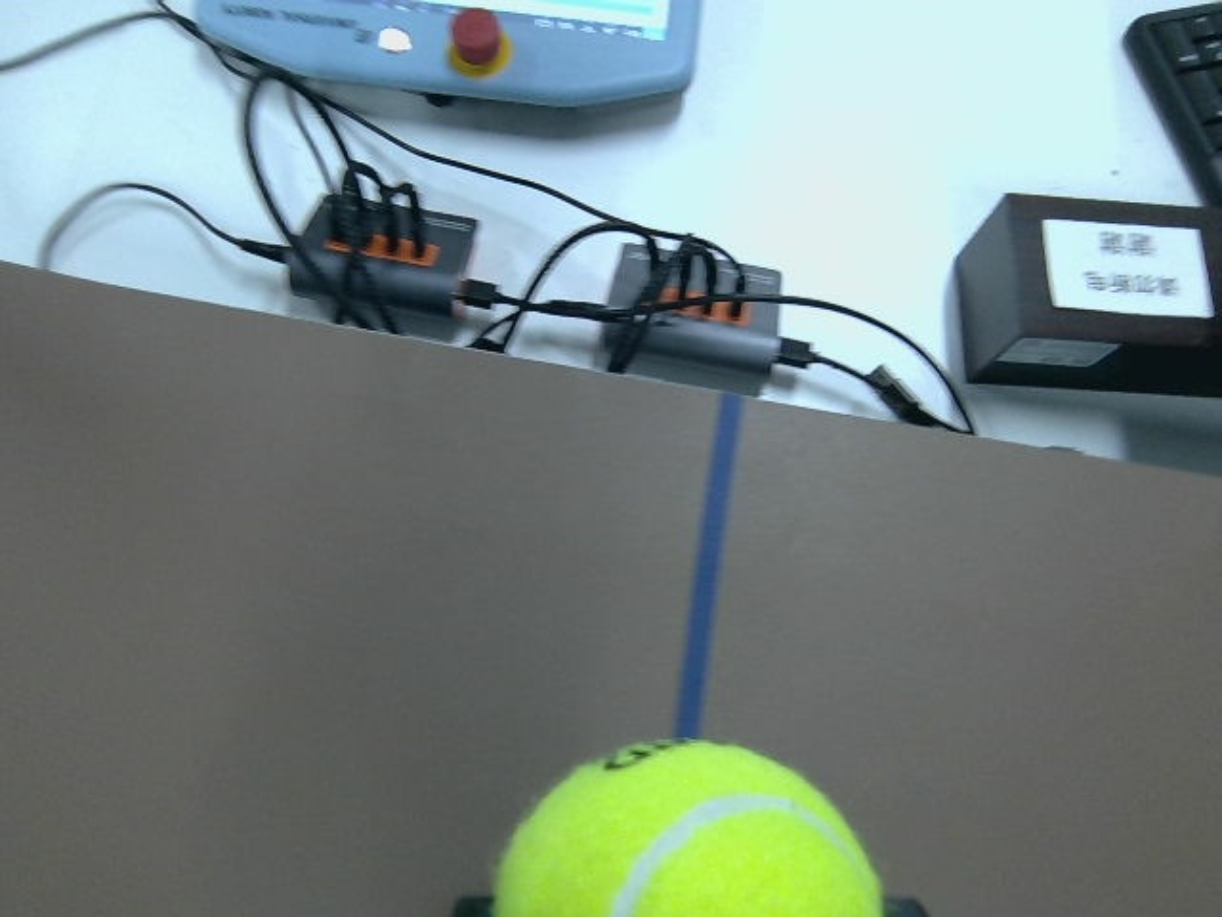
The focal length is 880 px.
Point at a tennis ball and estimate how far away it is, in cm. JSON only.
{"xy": [659, 830], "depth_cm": 12.4}
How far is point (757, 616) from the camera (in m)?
0.359
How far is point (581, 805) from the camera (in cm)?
13.4
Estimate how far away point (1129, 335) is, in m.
0.436
